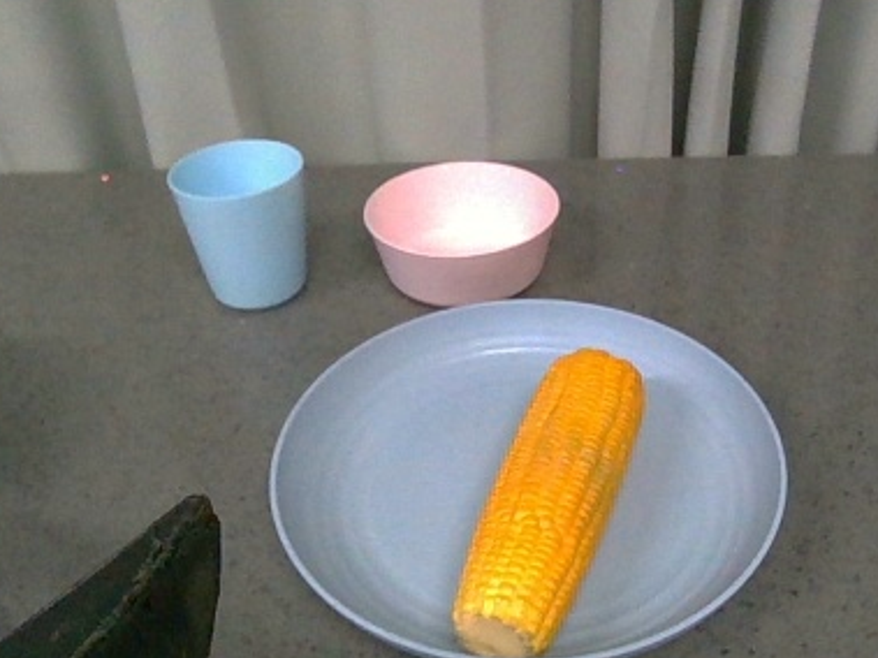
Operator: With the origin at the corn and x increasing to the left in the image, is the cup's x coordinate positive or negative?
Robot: positive
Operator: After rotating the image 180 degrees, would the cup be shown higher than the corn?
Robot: no
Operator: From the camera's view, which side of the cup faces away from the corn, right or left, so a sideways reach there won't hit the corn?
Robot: left
